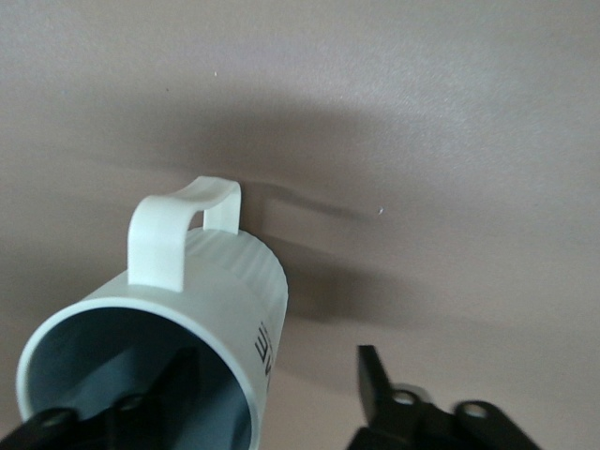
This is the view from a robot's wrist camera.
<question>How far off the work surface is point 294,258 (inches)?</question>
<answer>0.0 inches.</answer>
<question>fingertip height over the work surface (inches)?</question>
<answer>1.8 inches.</answer>
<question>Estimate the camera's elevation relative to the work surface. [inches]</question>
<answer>7.4 inches.</answer>
